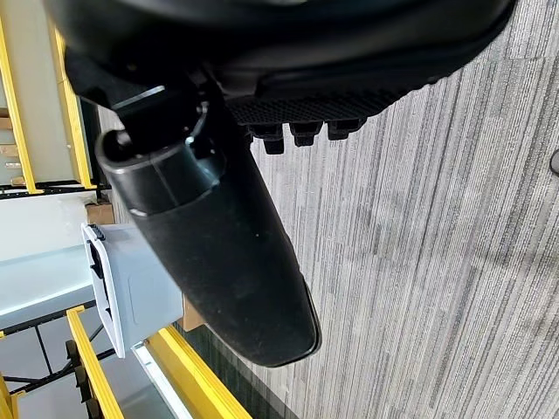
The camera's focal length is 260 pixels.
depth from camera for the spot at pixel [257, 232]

about 81 mm

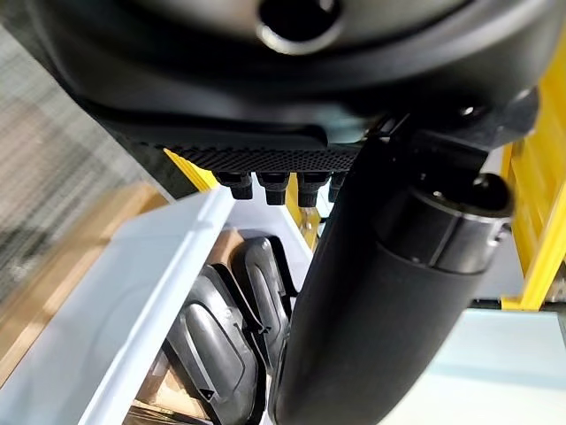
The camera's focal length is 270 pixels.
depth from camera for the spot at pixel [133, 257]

about 425 mm

